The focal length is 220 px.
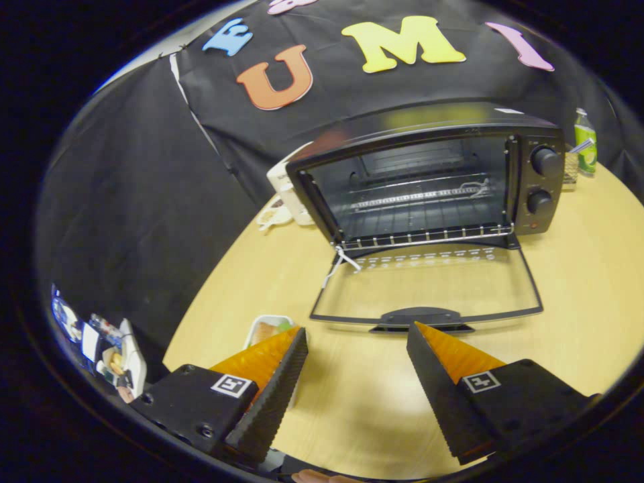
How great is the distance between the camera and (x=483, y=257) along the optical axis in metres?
0.227

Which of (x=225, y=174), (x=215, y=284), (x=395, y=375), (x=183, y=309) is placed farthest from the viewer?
(x=225, y=174)

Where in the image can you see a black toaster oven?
(431, 178)

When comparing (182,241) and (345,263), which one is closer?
(345,263)

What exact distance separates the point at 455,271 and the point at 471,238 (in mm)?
60

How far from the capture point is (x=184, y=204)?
0.770 meters

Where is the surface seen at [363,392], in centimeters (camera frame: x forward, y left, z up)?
(16.6, -3.3, -17.3)

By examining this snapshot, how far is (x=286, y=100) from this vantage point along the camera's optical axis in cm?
61.9

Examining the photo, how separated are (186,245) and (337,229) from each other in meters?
0.770

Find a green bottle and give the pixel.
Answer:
(585, 140)

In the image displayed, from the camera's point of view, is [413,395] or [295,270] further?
[295,270]

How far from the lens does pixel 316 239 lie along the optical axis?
0.430 m

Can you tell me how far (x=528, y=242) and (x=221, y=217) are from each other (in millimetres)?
1020

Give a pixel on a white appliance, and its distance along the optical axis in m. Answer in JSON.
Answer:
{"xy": [284, 191], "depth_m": 0.415}

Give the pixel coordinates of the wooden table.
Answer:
[593, 268]

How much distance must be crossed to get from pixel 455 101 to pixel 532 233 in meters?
0.524

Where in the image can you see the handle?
[422, 317]

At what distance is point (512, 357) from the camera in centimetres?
11.7

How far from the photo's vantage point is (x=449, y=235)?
0.235m

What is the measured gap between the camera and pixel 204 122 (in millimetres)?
739

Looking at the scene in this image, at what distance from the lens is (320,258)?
1.231ft

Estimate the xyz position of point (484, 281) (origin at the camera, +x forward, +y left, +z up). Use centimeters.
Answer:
(20.1, -18.7, -5.3)

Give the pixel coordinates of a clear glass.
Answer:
(569, 167)
